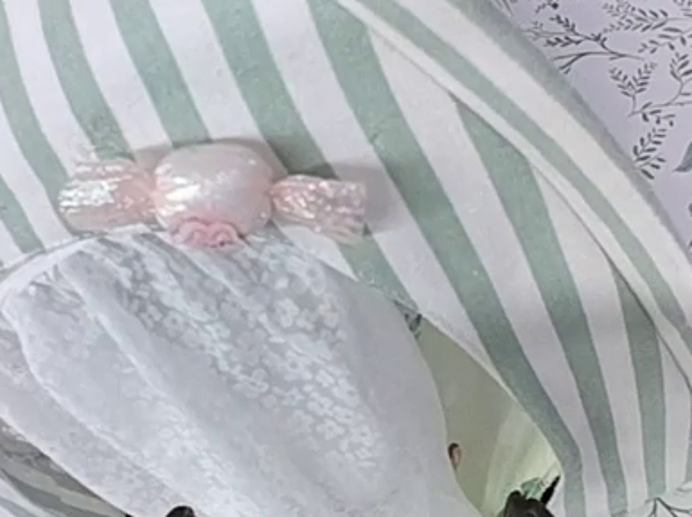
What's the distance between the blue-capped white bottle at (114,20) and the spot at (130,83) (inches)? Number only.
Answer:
not in frame
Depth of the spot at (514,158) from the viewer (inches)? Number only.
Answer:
4.7
